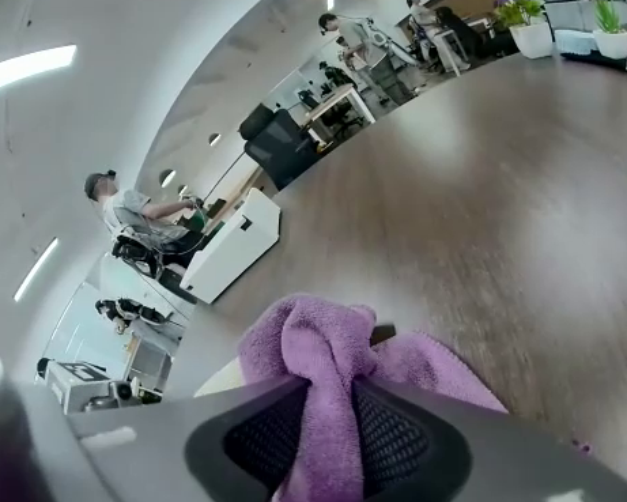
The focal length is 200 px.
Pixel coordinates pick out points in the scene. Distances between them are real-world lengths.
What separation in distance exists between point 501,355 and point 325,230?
237 millimetres

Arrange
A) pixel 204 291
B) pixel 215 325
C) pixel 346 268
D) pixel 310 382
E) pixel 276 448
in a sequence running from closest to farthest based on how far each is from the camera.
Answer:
1. pixel 276 448
2. pixel 310 382
3. pixel 346 268
4. pixel 215 325
5. pixel 204 291

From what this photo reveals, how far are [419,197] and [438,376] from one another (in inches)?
6.49

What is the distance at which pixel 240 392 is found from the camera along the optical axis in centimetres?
7.3

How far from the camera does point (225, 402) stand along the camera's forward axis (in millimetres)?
63

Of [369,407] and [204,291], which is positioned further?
[204,291]

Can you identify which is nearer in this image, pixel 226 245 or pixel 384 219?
pixel 384 219

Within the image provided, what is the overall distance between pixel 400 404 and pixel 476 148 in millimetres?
250

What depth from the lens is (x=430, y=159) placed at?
0.218m

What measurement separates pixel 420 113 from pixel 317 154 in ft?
4.664

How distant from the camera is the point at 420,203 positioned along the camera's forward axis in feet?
0.611

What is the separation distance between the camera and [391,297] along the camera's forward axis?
147 millimetres

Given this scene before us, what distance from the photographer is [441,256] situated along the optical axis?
137 millimetres

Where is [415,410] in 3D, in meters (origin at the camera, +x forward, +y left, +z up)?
(0.056, -0.037, -0.058)

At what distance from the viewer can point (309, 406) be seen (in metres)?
0.088

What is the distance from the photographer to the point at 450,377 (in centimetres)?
9.0

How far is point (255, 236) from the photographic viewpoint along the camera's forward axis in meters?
0.368

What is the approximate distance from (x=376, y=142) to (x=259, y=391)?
41.7cm

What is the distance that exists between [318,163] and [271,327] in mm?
497

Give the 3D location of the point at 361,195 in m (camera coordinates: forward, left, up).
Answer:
(0.275, -0.064, 0.077)

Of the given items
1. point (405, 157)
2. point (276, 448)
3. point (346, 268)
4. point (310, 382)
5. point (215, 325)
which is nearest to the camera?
point (276, 448)

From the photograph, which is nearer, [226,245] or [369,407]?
[369,407]

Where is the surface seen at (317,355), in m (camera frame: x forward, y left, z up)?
(0.094, -0.001, -0.052)
